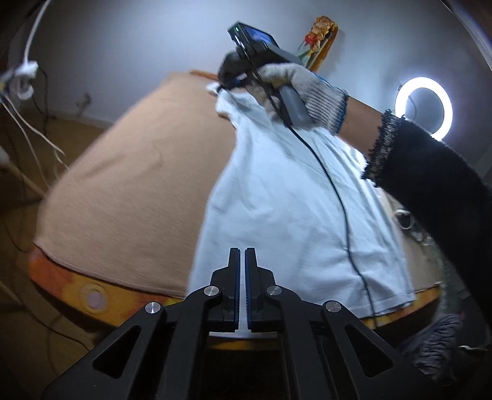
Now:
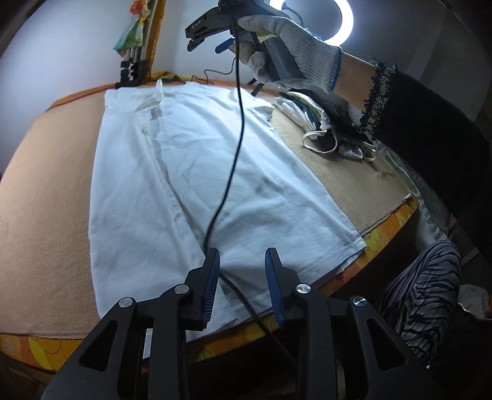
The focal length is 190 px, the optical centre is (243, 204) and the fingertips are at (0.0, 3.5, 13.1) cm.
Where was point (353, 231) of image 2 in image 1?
[409, 287]
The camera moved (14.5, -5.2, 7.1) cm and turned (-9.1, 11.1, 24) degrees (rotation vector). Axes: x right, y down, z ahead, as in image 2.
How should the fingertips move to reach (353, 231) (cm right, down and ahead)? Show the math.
Same point in image 1: (409, 287)
Lens distortion: large, but it mostly cancels out here
Without the rotation = (409, 287) rotated by (9.1, -11.1, -24) degrees = (360, 191)
Parallax in y = 191 − 231 = -40 px
Pixels from centre = 191 − 204 = -13 px
Depth = (focal length × move down − pixels from centre × move ahead) / parallax = (190 × (-5.2) − (-13) × 7.1) / (-40) = (-988 − (-92.3)) / (-40) = -895.7 / (-40) = 22.4 cm
Right of the camera ≈ 14.9 cm
Down from the camera ≈ 3.7 cm
From the fingertips = (right, down, depth) − fingertips = (14.9, 3.7, 22.4) − (0.0, 3.5, 13.1) = (14.9, 0.2, 9.3) cm
Would the fingertips close on that exact spot? no
